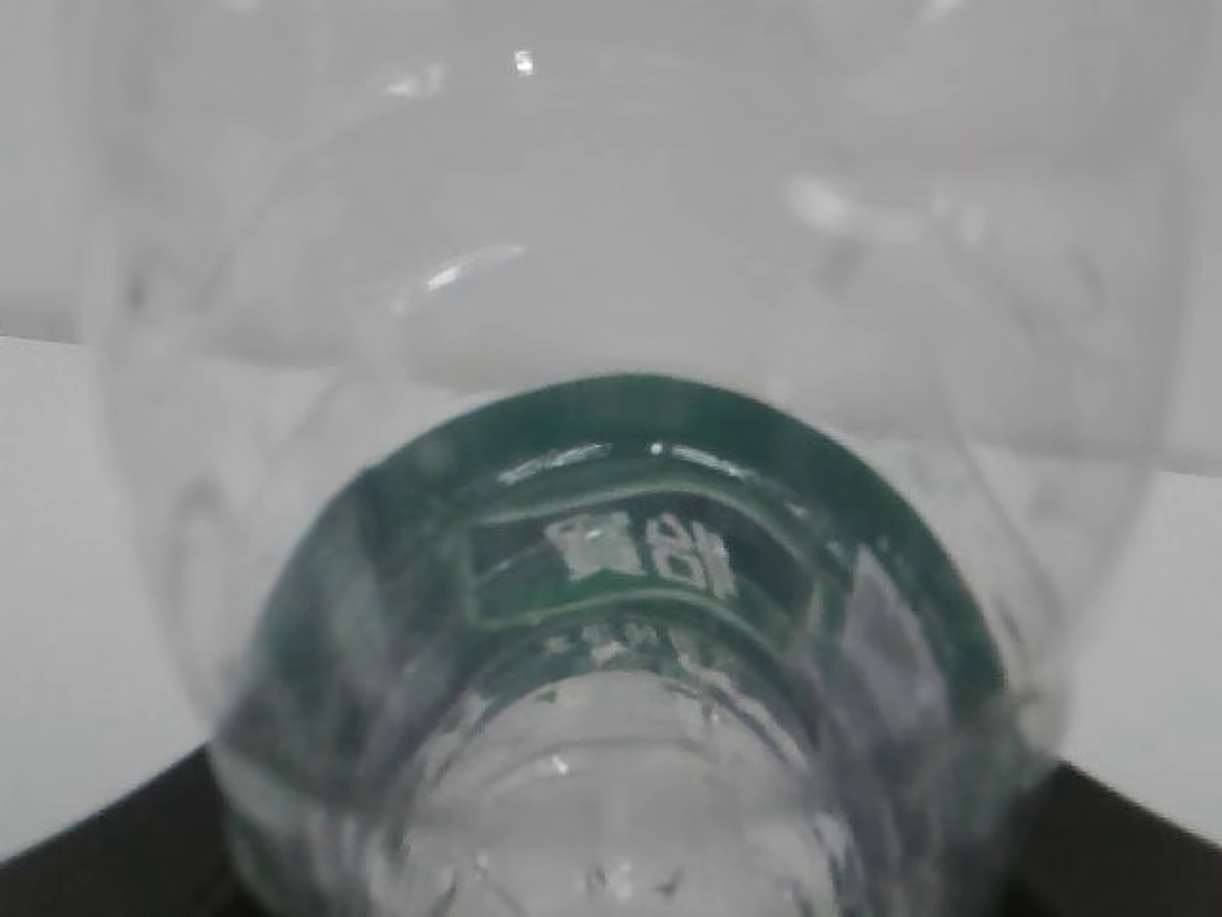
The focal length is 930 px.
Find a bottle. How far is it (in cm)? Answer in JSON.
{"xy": [422, 287], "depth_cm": 43.8}
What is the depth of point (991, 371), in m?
0.43
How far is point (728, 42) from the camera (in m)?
0.37
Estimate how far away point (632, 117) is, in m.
0.39
